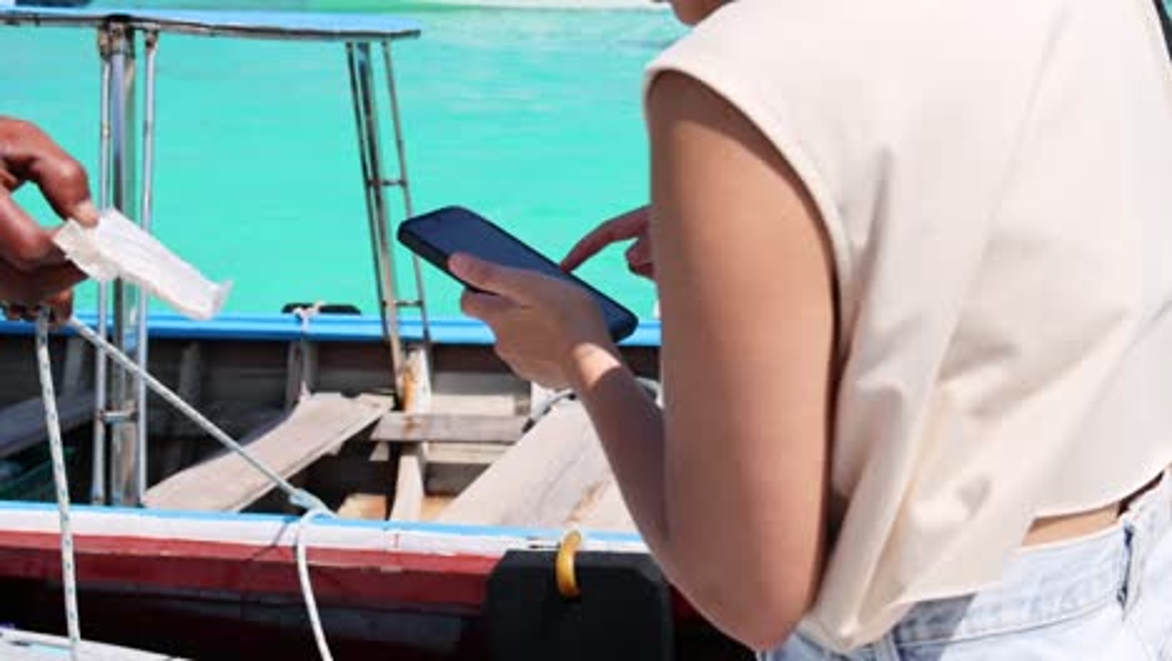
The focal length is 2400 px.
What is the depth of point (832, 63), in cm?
195.7
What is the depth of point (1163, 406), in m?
2.17
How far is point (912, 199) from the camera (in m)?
1.98
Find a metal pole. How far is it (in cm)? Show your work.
Location: (118, 289)
Edge pixels: (118, 504), (123, 28)
Span in the image = √((123 − 118)² + (504 − 28)²) = 476 px
True span ≈ 85.0 cm
Depth = focal length × true span ÷ span in the image = 2400 × 85.0 ÷ 476 = 428.6 cm
